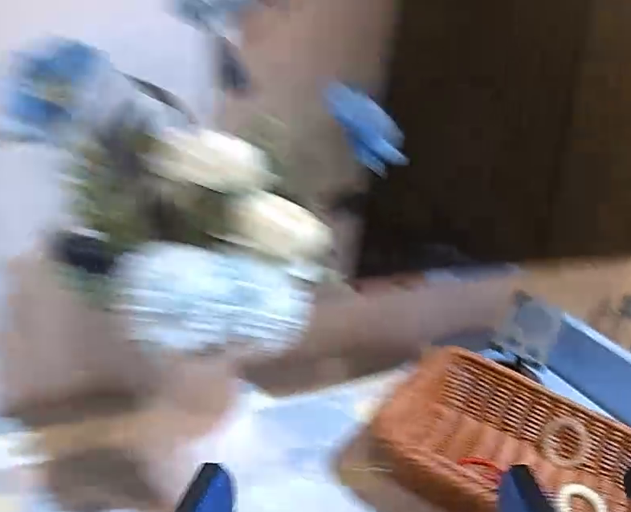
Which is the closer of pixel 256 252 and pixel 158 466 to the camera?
pixel 256 252

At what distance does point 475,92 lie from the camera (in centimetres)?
38.8

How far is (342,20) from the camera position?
0.39 meters

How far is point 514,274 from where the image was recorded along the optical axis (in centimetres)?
70.3

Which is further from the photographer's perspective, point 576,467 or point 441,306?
point 441,306

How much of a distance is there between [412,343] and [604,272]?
521 mm

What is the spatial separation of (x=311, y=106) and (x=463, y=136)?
5.13 inches

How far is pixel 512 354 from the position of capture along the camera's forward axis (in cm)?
55.0

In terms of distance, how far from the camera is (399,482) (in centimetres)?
40.8

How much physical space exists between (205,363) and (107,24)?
24.2 centimetres

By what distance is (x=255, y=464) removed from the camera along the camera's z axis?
16.13 inches

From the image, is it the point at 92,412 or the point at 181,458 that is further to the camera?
the point at 92,412

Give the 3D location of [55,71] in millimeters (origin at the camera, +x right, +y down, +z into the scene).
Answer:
(-151, -112, 247)

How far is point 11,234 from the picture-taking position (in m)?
0.34

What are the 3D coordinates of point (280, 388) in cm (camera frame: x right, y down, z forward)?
(-3.7, 13.4, 49.0)

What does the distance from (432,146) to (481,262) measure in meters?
0.15

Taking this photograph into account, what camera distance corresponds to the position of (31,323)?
0.38 meters

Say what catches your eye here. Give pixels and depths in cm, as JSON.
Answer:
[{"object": "brown wicker tray", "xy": [445, 412], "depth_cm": 49.4}]
